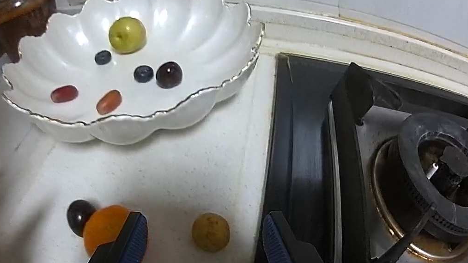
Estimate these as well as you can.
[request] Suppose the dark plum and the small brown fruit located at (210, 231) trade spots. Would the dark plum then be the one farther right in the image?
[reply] yes
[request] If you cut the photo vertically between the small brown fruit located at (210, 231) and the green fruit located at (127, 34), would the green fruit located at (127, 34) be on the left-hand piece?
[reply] yes
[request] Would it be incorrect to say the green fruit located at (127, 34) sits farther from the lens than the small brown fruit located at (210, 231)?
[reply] no
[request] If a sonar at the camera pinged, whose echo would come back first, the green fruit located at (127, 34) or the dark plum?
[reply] the dark plum
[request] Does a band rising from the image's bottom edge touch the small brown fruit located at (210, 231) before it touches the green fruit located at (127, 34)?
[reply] yes
